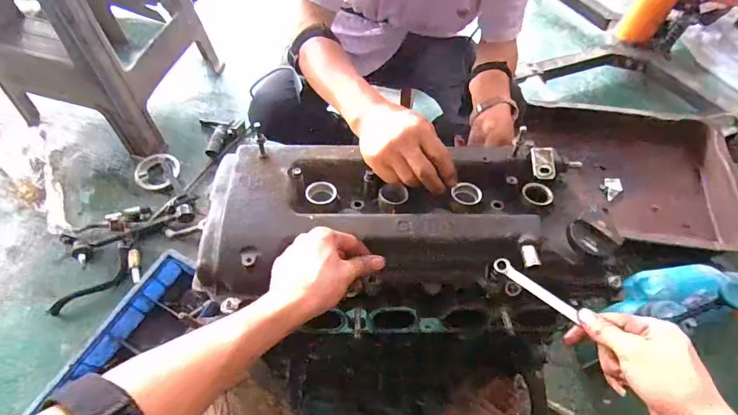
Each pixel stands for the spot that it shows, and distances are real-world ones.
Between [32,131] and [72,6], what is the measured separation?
0.54 meters

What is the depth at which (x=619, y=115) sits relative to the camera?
1.19 metres

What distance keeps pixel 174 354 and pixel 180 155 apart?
3.891 feet

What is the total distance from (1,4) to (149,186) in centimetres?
55.0

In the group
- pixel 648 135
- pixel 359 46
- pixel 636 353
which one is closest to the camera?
pixel 636 353

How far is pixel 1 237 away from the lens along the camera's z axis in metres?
1.13

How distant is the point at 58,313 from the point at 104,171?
0.42m

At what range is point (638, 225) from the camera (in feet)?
3.86

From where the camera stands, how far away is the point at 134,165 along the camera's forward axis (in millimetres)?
1236

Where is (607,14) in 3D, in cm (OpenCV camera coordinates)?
(83.5, -67.7, 145.7)

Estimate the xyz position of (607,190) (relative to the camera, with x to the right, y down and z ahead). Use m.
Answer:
(0.685, -0.050, 1.187)

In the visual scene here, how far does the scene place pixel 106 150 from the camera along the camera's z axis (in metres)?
1.22

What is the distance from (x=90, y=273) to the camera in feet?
3.35

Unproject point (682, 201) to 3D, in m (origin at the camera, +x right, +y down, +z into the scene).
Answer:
(0.884, -0.018, 1.170)

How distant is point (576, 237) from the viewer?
455 mm

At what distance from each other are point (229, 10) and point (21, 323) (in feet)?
3.97

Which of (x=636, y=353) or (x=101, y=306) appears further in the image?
(x=101, y=306)

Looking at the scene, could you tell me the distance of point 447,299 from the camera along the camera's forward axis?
494 mm

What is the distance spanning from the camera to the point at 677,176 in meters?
1.18

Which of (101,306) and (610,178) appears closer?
(101,306)

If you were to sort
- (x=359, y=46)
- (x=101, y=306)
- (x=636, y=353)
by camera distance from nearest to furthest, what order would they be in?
(x=636, y=353) < (x=359, y=46) < (x=101, y=306)

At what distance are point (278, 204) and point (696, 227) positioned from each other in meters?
1.20

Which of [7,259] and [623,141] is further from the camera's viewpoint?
[623,141]
